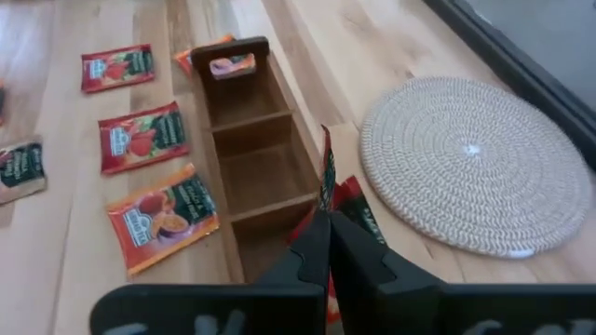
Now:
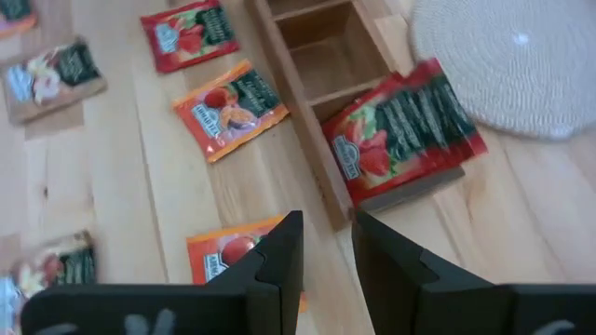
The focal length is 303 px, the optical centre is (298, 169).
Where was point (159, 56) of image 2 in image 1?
[107, 158]
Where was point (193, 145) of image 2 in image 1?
[117, 254]
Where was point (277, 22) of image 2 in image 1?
[213, 133]
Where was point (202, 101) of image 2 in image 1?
[137, 206]
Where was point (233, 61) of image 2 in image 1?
[180, 165]
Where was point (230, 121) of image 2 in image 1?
[161, 229]
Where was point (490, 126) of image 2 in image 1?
[442, 241]
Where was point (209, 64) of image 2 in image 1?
[156, 167]
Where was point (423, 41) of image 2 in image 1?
[372, 150]
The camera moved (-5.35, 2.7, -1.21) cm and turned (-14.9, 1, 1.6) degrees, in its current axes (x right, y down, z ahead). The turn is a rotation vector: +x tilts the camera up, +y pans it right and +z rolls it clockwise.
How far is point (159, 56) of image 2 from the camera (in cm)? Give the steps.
In image 1: (107, 158)
Lens distortion: small
Corrected for the turn = (107, 158) rotated by (14.9, -1, -1.6) degrees = (90, 82)
Parallax in x = 90 - 159 = -69 px
Pixels from centre = 90 - 298 = -208 px
Depth = (focal length * move right - pixels from centre * move ahead) / parallax = (303 * (-5.35) - (-208) * (-1.21)) / (-69) = (-1621.05 - 251.68) / (-69) = -1872.73 / (-69) = 27.1 cm
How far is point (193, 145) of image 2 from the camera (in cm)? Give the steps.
In image 1: (117, 254)
Lens distortion: small
Corrected for the turn = (117, 254) rotated by (14.9, -1, -1.6) degrees = (118, 178)
Parallax in x = 118 - 193 = -75 px
Pixels from centre = 118 - 298 = -180 px
Depth = (focal length * move right - pixels from centre * move ahead) / parallax = (303 * (-5.35) - (-180) * (-1.21)) / (-75) = (-1621.05 - 217.8) / (-75) = -1838.85 / (-75) = 24.5 cm
